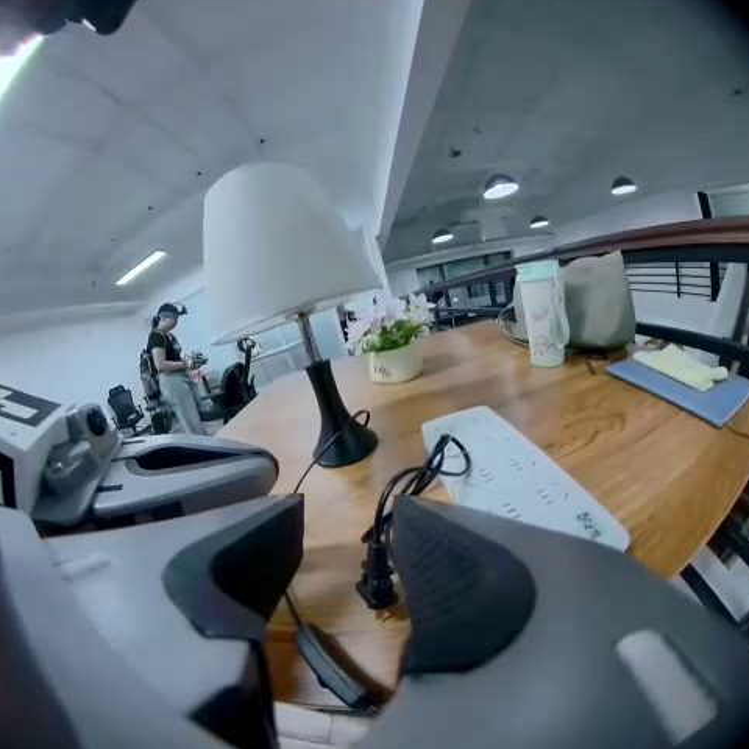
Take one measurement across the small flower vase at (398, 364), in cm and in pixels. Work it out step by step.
Actual size ~ 12.4 cm
Edges: (370, 373), (421, 358)
Apparent size = sqrt((421 - 370)**2 + (373 - 358)**2) = 53 px
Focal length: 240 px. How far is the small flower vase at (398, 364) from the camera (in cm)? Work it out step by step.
Distance = focal length * actual size / apparent size = 240 * 12.4 / 53 = 56.2 cm
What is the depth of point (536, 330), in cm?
36.4
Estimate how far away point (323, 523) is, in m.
0.216
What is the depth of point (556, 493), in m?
0.129
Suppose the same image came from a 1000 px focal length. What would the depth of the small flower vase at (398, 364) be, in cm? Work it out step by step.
Distance = focal length * actual size / apparent size = 1000 * 12.4 / 53 = 234.0 cm
